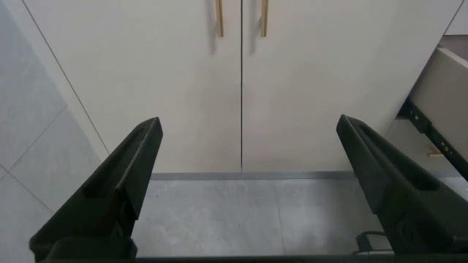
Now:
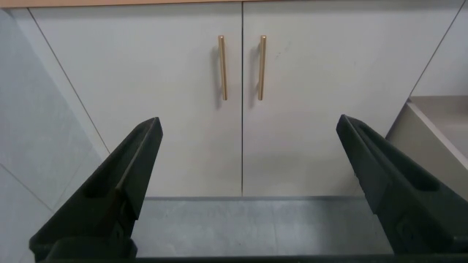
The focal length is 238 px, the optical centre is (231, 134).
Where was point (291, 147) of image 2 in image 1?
[298, 109]
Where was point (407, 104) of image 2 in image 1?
[438, 49]
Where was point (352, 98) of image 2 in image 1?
[372, 41]
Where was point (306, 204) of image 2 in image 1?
[313, 183]
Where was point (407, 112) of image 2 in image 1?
[438, 58]
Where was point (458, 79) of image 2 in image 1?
out of view
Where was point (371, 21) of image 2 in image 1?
out of view
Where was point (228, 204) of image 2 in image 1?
[226, 183]
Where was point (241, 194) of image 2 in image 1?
[241, 170]
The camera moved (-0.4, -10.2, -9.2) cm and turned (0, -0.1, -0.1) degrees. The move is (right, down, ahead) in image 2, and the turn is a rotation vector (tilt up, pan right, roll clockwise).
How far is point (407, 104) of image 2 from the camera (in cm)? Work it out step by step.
Match in image 1: (438, 49)
Lens distortion: too large to triangulate
Depth by eye ≈ 58.3 cm
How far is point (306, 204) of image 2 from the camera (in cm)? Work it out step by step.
Match in image 1: (313, 183)
Lens distortion: small
Without the rotation = (313, 183) rotated by (0, 0.1, 0.1) degrees = (313, 183)
Parallax in y = 183 - 204 = -21 px
Pixels from centre = 183 - 134 = 49 px
Depth = (focal length · move down - pixels from centre · move ahead) / parallax = (238 · (-10.2) - 49 · (-9.2)) / (-21) = (-2427.6 - (-450.8)) / (-21) = -1976.8 / (-21) = 94.1 cm
